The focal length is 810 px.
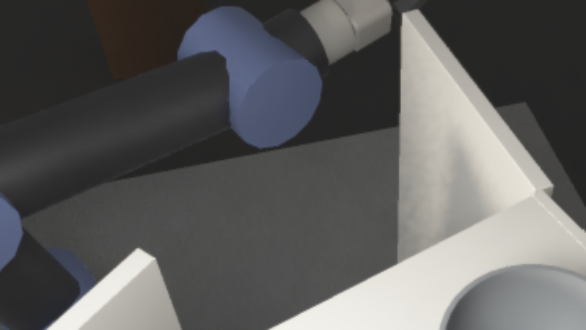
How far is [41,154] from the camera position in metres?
0.69

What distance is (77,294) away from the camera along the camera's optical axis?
0.80m

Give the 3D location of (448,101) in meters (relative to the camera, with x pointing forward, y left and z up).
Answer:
(0.599, -0.116, 0.047)

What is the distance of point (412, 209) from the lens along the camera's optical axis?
29.99 inches

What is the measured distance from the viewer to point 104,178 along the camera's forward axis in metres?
0.73

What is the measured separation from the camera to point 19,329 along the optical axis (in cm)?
77.3

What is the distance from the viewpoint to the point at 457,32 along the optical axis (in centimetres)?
269.3

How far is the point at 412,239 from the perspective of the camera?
0.79 metres

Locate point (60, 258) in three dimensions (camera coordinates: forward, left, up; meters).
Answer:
(0.841, 0.229, -0.095)

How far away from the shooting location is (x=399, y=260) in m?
0.86

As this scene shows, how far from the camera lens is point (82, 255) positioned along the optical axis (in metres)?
1.02

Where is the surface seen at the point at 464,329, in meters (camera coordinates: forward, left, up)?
(0.412, -0.090, -0.086)
